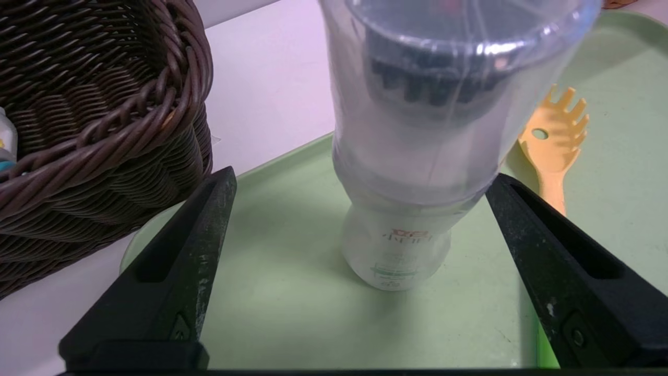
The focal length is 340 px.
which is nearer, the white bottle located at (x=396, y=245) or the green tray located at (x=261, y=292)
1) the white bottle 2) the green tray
1)
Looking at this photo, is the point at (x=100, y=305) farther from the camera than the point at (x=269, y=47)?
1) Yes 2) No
2)
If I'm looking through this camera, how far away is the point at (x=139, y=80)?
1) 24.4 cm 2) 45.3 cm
1)
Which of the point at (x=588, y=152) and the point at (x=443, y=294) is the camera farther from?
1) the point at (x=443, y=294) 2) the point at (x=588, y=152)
2)
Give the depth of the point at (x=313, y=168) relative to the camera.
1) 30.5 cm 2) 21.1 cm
2)
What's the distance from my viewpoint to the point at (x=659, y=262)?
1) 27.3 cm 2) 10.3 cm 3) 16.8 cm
3)
